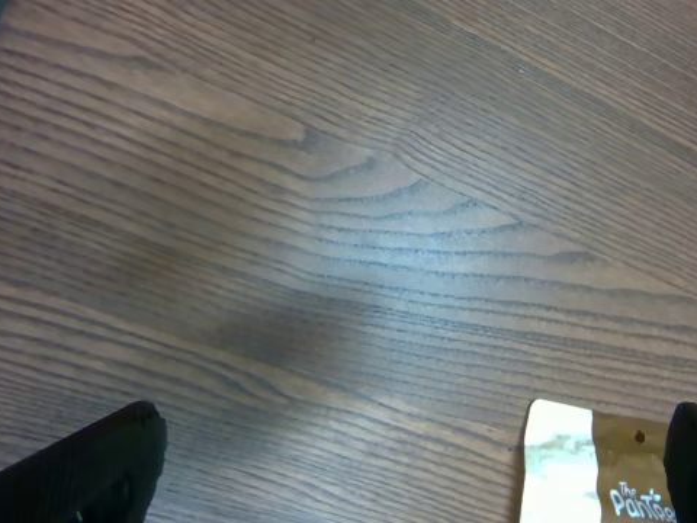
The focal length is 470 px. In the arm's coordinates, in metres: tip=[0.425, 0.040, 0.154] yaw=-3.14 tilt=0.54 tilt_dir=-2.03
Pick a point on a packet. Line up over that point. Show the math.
Packet: pixel (593, 451)
Where the gripper would land: (328, 329)
Gap right in the picture ≈ 0.157 m
Gap up in the picture ≈ -0.073 m
Picture right, in the arm's axes = (cos(yaw), sin(yaw)) = (cos(-3.14), sin(-3.14)) = (-1.000, -0.002)
Picture up, in the arm's axes = (-sin(yaw), cos(yaw)) = (0.002, -1.000)
Move = gap right × picture right + gap up × picture up = 0.157 × (-1.000, -0.002) + (-0.073) × (0.002, -1.000) = (-0.157, 0.073) m
Target = tip + move = (0.425, 0.040) + (-0.157, 0.073) = (0.268, 0.113) m
Distance to move = √((-0.157)² + 0.073²) = 0.173 m
Lined up before the move (within 0.02 m)? 0.173 ≥ 0.02, so no
